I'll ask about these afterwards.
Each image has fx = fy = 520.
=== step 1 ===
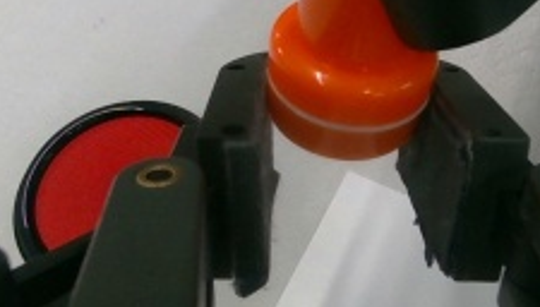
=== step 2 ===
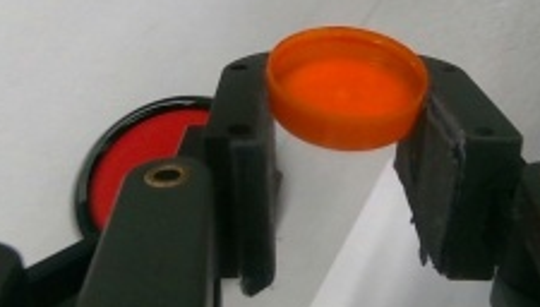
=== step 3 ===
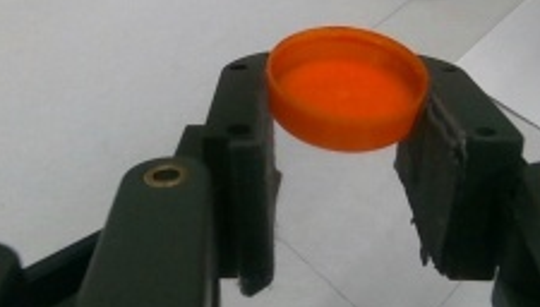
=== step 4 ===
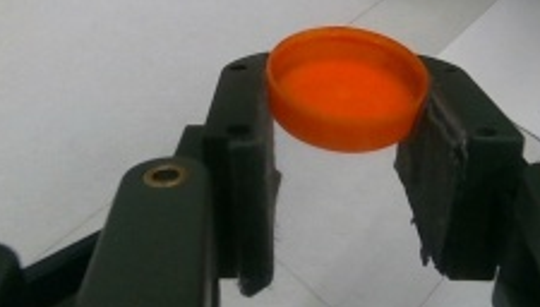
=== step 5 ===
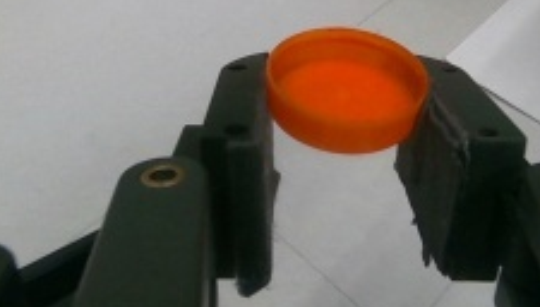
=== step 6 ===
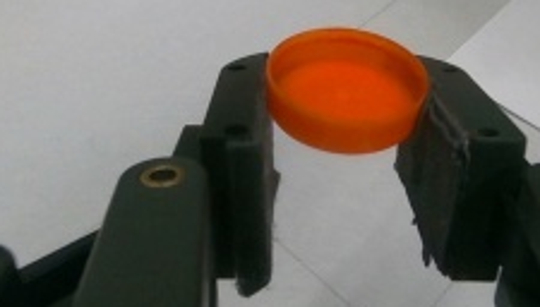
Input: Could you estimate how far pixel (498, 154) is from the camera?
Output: roughly 8.1 cm
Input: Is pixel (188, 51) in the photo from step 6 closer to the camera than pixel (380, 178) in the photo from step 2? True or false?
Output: false
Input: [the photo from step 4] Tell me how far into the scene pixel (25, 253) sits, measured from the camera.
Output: roughly 16.1 cm
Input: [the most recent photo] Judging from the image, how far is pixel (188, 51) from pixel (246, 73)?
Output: roughly 11.5 cm
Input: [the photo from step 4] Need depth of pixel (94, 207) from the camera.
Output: roughly 17.0 cm
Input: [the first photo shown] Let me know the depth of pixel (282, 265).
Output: roughly 16.3 cm
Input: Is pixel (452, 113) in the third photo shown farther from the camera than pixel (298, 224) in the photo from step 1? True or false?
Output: false
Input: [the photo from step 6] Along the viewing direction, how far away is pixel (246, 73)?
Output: roughly 10.5 cm
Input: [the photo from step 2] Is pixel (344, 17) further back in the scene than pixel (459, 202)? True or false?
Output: true
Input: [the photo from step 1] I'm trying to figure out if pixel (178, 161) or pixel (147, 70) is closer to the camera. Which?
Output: pixel (178, 161)
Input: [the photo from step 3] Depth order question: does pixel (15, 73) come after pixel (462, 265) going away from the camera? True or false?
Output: true
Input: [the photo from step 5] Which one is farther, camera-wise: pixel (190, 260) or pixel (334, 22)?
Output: pixel (334, 22)
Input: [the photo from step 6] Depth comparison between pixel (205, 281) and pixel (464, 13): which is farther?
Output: pixel (464, 13)
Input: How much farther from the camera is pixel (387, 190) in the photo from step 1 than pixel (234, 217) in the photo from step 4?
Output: 8.6 cm
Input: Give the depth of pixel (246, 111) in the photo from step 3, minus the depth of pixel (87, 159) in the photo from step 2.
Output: -9.7 cm
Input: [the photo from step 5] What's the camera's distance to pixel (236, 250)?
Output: roughly 8.9 cm
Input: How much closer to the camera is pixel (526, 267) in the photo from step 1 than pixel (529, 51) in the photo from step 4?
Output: 13.2 cm
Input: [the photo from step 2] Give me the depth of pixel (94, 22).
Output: roughly 24.8 cm
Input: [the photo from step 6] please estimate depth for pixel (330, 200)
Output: roughly 17.2 cm
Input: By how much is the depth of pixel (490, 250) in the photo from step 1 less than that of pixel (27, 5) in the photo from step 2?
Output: 17.9 cm
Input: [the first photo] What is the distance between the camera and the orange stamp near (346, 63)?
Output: roughly 8.7 cm
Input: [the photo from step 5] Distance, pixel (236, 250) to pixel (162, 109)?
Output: roughly 11.4 cm
